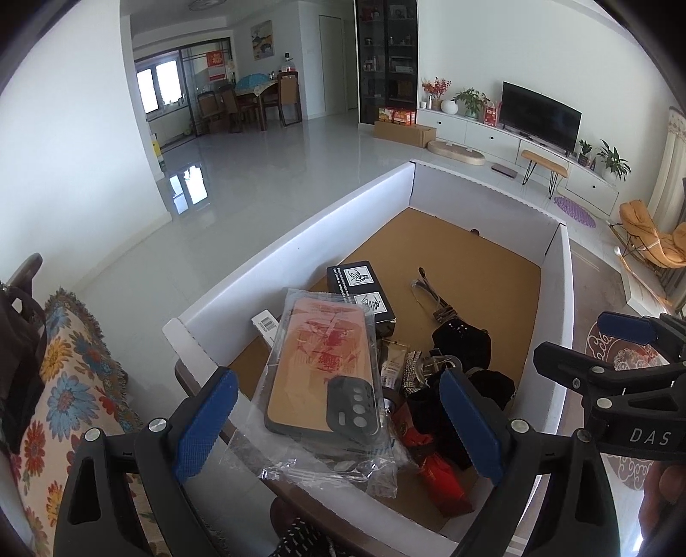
From where the picture was taken, the black carton at pixel (362, 291) is about 29.0cm away.
Relative to the camera, the red packet at pixel (437, 471) sits at a depth of 17.2cm.
distance from the red packet at pixel (437, 471) to the bagged orange phone case at pixel (326, 369) is roughly 13.2cm
The distance from the white-walled cardboard box at pixel (300, 240) to the black carton at pixel (362, 291) is 9.2cm.
In this photo, of the white-walled cardboard box at pixel (300, 240) and the bagged orange phone case at pixel (326, 369), the one closer to the camera is the bagged orange phone case.
In this image, the depth of the spot at (553, 388) is roughly 14.3cm.
